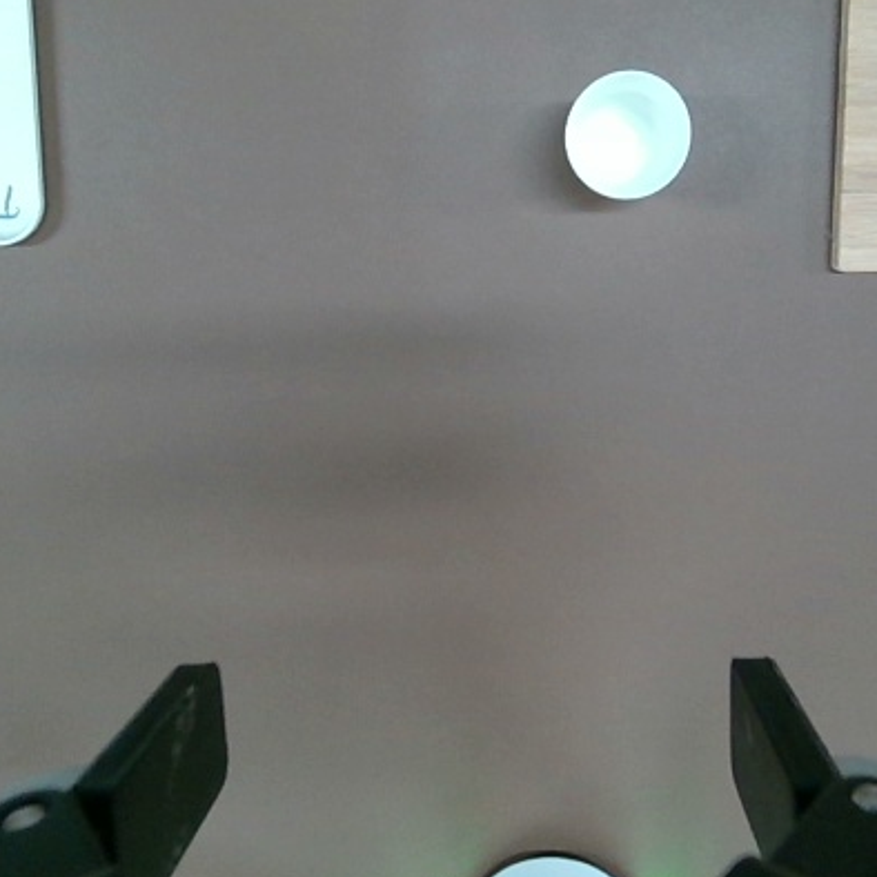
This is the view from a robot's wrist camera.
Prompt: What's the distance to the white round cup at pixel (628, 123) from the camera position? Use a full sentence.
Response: From the lens, the white round cup at pixel (628, 123) is about 55.9 cm away.

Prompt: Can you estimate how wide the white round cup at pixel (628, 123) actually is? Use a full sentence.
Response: A grasp on the white round cup at pixel (628, 123) requires a jaw opening of about 7.8 cm.

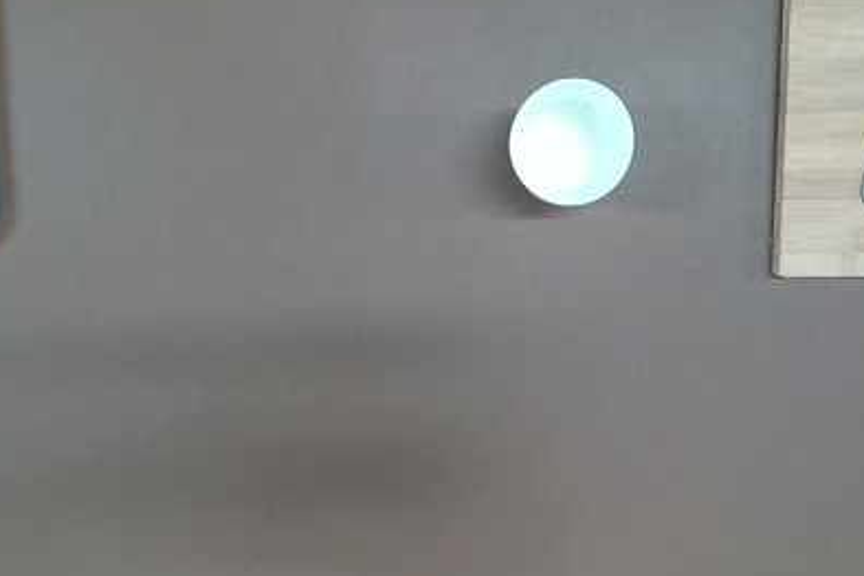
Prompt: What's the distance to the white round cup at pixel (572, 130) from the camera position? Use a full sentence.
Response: From the lens, the white round cup at pixel (572, 130) is about 55.9 cm away.

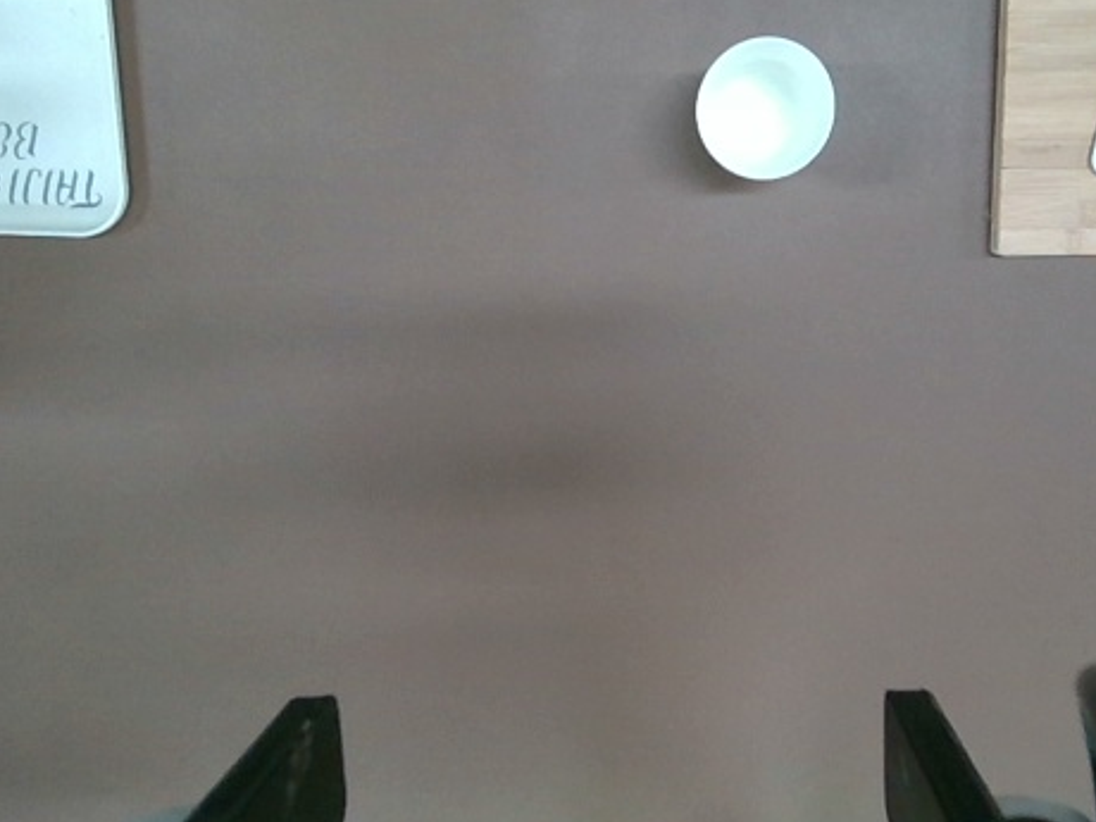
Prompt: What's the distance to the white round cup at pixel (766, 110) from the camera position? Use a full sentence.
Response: From the lens, the white round cup at pixel (766, 110) is about 54.4 cm away.

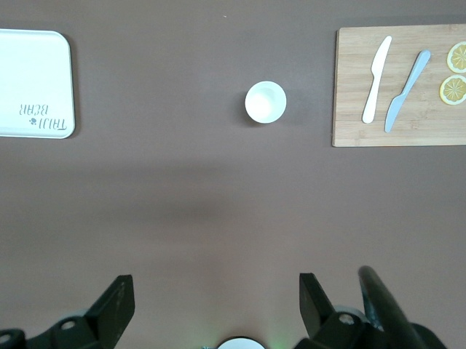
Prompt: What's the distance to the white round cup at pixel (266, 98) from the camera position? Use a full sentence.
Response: From the lens, the white round cup at pixel (266, 98) is about 55.9 cm away.

